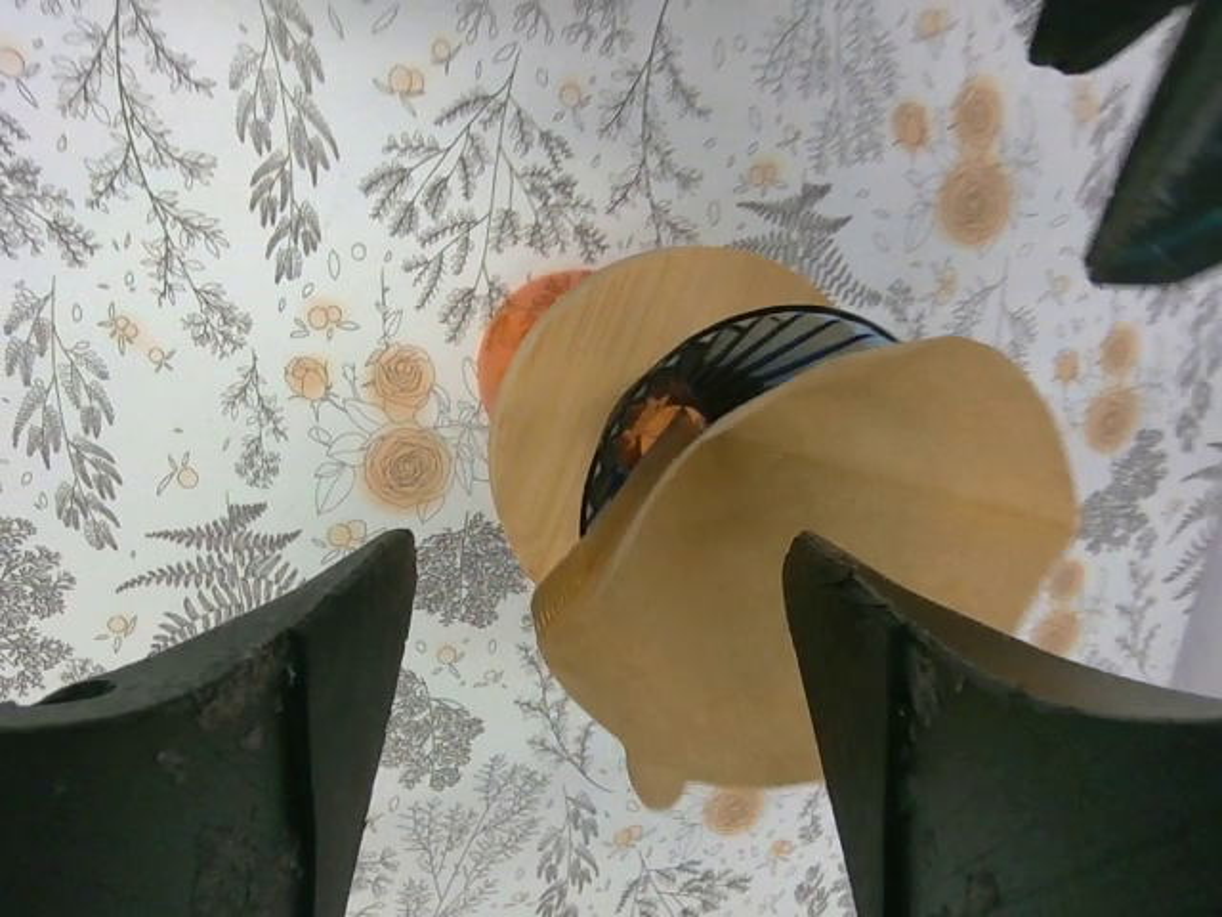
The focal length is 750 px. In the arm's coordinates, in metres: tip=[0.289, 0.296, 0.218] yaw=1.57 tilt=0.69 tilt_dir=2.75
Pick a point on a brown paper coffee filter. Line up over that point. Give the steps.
Brown paper coffee filter: at (913, 453)
Where the gripper would land: (531, 471)
Error right in the image ≈ 0.077 m
Error up in the image ≈ 0.012 m
Image right, in the arm's axes = (cos(yaw), sin(yaw)) = (cos(1.57), sin(1.57)) = (0.001, 1.000)
Image up, in the arm's axes = (-sin(yaw), cos(yaw)) = (-1.000, 0.001)
Move = error right × image right + error up × image up = 0.077 × (0.001, 1.000) + 0.012 × (-1.000, 0.001) = (-0.012, 0.077) m
New position = tip + move = (0.289, 0.296) + (-0.012, 0.077) = (0.277, 0.373) m
Distance to move = √((-0.012)² + 0.077²) = 0.078 m
Lined up already (within 0.02 m)? 0.078 ≥ 0.02, so no
